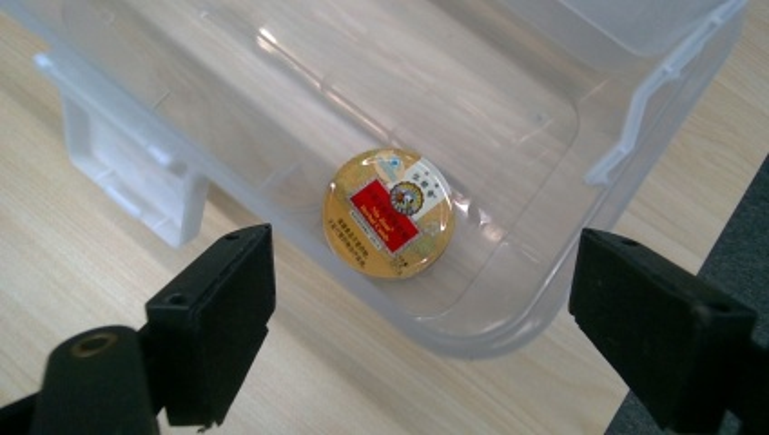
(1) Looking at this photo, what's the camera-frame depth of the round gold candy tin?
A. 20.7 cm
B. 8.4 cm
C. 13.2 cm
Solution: A
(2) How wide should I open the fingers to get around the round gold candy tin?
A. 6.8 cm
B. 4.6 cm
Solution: A
